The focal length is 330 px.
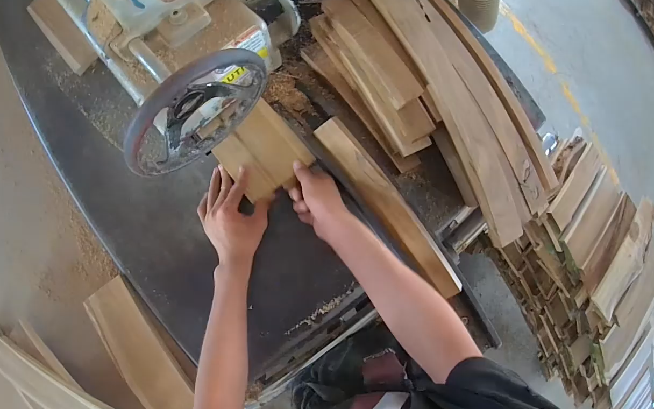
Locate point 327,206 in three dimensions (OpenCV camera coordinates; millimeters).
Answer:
(1, 3, 470)

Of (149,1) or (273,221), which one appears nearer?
(149,1)

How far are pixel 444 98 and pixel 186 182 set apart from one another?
444 mm

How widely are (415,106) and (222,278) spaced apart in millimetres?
390

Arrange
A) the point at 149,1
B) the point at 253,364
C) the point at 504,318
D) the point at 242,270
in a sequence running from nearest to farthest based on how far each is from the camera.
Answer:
the point at 149,1 < the point at 242,270 < the point at 253,364 < the point at 504,318

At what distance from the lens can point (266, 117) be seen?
53.1 cm

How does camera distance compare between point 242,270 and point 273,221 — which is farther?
point 273,221

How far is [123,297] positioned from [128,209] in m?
0.17

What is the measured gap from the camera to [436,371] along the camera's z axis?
1.170 feet

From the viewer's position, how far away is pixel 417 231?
0.51 meters

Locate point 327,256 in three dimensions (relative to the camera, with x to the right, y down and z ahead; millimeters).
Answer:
(0, 89, 567)

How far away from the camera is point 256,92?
40.3cm

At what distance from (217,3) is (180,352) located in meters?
0.60

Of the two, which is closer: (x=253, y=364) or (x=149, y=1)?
(x=149, y=1)

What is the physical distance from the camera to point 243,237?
0.49 metres

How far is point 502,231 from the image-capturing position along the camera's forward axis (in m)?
0.45

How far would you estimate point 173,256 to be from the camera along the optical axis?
21.01 inches

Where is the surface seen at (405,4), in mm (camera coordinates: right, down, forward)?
(139, -327, 459)

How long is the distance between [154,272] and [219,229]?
173mm

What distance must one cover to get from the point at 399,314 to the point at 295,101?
0.38m

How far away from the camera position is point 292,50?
57.9 centimetres

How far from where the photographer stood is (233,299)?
1.497ft

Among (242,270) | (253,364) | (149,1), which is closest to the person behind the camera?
(149,1)
